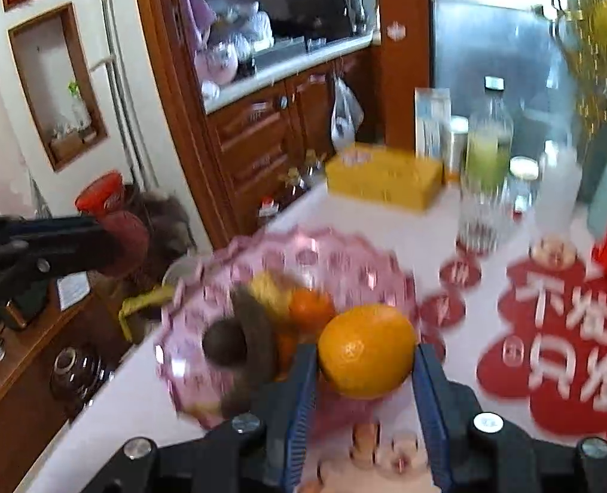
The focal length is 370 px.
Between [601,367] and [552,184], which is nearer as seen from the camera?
[601,367]

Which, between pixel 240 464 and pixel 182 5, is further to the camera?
pixel 182 5

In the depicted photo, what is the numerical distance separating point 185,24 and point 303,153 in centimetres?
90.9

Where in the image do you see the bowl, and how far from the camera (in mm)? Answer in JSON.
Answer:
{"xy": [364, 265], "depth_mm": 417}

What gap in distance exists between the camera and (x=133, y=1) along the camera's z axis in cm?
89.7

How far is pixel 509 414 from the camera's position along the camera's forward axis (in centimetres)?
28.9

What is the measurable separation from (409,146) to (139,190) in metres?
1.01

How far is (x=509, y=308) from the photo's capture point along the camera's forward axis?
1.268ft

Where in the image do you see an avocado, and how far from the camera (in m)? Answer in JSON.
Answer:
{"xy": [225, 344], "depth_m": 0.349}

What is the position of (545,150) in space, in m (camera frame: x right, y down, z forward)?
(0.419, -0.177, 0.529)

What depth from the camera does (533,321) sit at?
0.36m

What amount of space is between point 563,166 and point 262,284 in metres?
0.44

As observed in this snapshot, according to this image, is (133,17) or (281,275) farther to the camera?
(133,17)

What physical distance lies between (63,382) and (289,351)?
1.00 meters

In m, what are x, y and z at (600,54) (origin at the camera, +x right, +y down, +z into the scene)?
(0.443, -0.312, 0.369)

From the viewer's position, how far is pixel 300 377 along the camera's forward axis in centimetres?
10.0

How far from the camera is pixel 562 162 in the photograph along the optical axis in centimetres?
41.9

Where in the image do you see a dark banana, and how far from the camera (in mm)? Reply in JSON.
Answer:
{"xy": [253, 325], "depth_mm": 345}

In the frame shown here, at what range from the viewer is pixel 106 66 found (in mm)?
1055

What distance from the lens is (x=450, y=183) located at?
60.0 centimetres
